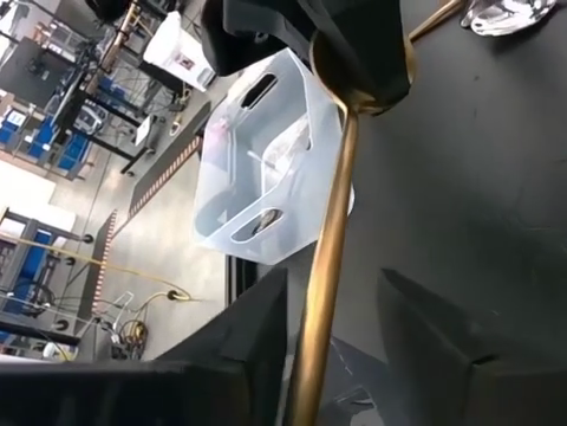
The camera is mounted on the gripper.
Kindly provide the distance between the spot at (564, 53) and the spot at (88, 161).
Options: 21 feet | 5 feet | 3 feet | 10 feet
21 feet
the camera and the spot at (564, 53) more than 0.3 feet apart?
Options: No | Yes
Yes
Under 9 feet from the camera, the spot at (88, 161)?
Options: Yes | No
No
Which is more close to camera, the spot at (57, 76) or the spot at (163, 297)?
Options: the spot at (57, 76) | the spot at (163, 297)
the spot at (163, 297)
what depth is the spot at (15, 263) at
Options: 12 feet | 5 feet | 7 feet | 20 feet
12 feet
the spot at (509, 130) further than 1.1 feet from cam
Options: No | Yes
No
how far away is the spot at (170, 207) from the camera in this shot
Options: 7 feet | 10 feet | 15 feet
10 feet
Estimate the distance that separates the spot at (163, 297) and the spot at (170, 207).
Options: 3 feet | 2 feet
3 feet
